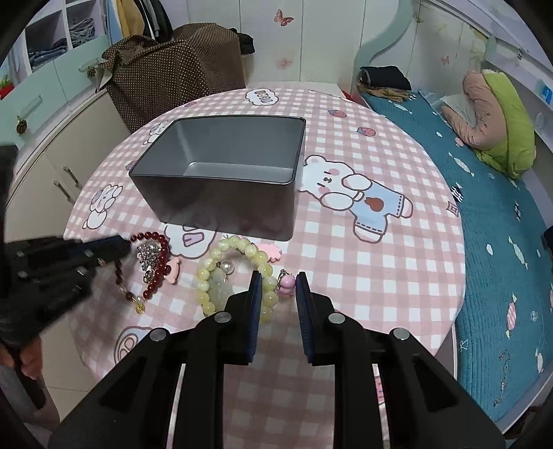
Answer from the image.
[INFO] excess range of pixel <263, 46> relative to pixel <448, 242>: 870 mm
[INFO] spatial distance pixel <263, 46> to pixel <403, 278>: 1524 mm
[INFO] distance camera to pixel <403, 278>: 157 mm
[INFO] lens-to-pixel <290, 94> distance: 373 mm
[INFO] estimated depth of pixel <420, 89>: 1104 mm
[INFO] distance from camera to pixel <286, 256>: 177 mm
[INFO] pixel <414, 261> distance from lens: 165 mm
